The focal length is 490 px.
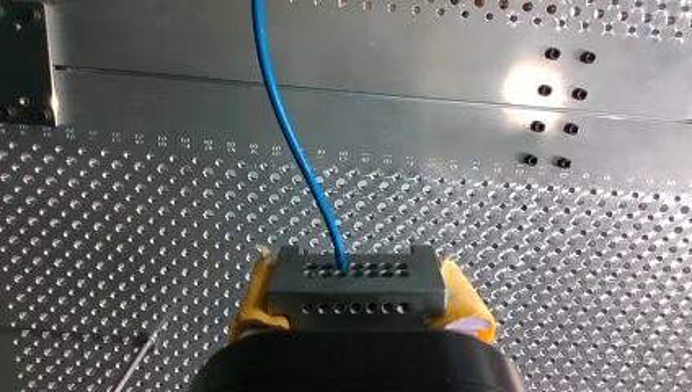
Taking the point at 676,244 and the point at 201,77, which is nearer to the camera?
the point at 201,77

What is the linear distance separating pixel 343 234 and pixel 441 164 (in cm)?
11.1

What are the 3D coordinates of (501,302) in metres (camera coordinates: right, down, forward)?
(0.152, 0.092, 0.486)

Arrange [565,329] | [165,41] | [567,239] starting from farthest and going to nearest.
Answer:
1. [565,329]
2. [567,239]
3. [165,41]

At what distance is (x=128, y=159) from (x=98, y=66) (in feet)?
0.264

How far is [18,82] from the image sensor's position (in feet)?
1.356

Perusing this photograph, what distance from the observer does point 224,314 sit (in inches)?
19.20

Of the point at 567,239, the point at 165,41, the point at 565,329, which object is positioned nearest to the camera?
the point at 165,41

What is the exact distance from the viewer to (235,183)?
1.463ft

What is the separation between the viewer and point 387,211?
455mm

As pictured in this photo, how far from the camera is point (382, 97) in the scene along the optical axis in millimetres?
423

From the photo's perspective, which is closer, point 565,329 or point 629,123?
point 629,123

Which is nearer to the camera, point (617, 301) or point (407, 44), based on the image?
point (407, 44)

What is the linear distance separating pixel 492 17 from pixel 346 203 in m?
0.199

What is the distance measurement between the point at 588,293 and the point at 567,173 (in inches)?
4.97

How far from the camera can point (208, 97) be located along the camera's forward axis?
0.423 metres

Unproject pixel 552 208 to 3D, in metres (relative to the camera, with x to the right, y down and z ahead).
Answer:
(0.189, -0.001, 0.455)

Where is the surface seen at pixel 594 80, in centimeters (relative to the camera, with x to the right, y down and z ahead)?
(21.0, -11.0, 42.0)

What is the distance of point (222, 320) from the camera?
0.489 m

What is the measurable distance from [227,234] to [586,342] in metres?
0.374

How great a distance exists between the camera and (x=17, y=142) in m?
0.433

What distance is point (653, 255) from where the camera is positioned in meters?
0.471

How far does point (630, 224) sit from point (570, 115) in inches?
4.85
